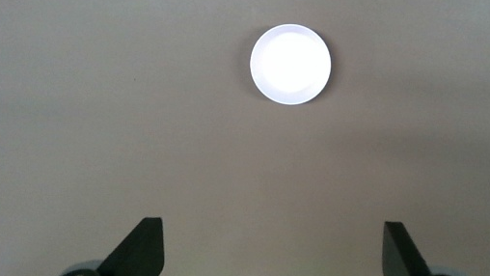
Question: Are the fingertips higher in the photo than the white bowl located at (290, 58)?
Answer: no

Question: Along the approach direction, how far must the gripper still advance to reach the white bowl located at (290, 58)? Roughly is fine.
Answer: 0.43 m

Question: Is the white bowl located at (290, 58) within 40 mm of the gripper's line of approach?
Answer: no

